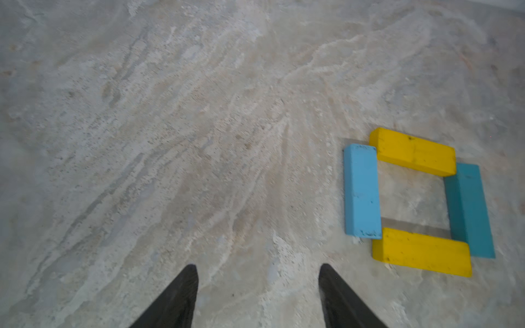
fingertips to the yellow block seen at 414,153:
Right: 16.6 centimeters, then up: 1.2 centimeters, then forward: 11.9 centimeters
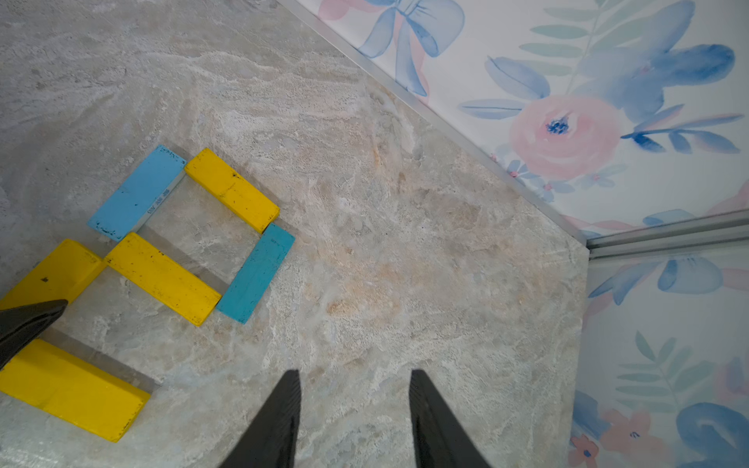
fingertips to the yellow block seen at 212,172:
Left: 14.5 centimeters, then up: 2.4 centimeters, then forward: 19.0 centimeters
